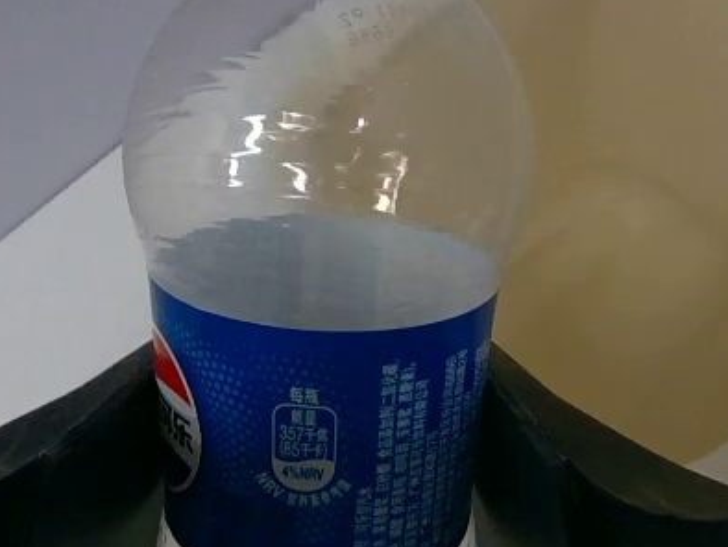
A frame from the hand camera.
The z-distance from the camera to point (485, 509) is one hundred fourteen millimetres.
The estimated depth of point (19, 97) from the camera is five hundred forty-seven millimetres.
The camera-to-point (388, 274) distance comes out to ninety millimetres.
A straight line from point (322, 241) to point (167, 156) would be twenty-four millimetres long.
